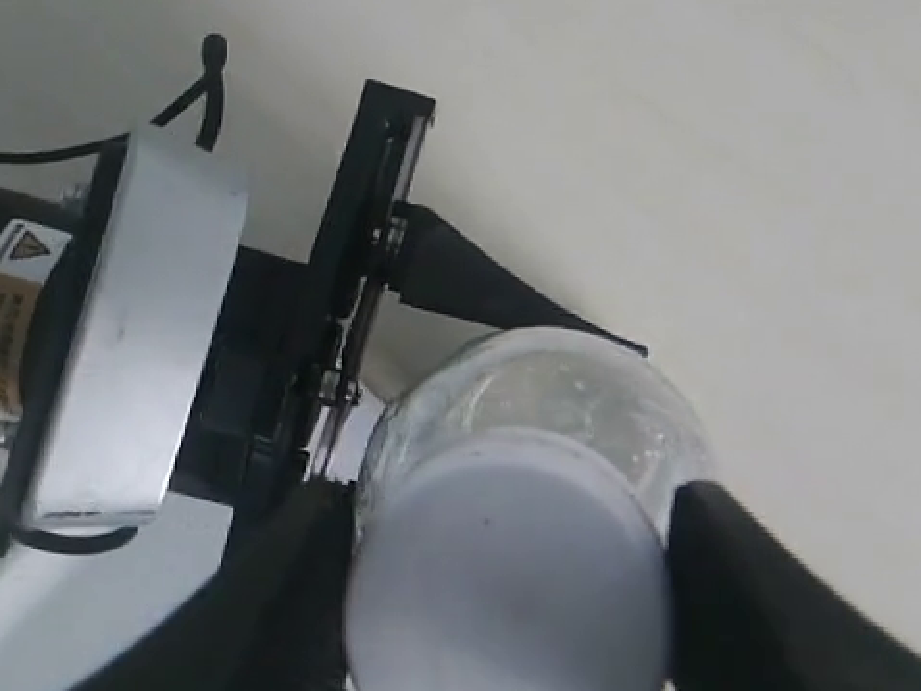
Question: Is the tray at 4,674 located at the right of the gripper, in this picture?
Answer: No

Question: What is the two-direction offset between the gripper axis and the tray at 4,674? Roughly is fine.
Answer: 18 cm left, 18 cm down

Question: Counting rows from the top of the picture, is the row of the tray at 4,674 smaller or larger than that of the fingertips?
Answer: Larger

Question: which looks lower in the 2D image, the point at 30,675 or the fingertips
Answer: The point at 30,675

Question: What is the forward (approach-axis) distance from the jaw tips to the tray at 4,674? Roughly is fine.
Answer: 18 cm

